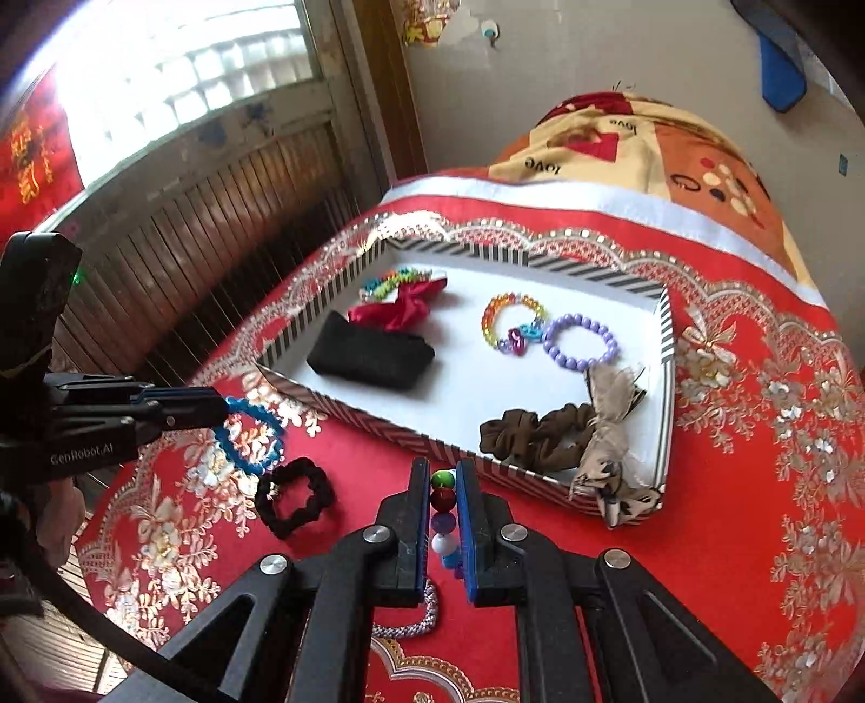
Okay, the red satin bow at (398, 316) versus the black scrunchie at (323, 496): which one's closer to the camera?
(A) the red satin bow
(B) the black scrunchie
(B)
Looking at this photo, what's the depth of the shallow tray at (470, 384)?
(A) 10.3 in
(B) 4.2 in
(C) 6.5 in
(A)
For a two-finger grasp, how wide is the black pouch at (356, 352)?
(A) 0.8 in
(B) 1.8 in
(B)
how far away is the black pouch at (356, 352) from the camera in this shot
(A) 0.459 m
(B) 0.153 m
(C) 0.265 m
(C)
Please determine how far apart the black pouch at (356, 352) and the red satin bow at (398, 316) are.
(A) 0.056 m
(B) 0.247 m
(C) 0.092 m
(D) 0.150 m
(A)
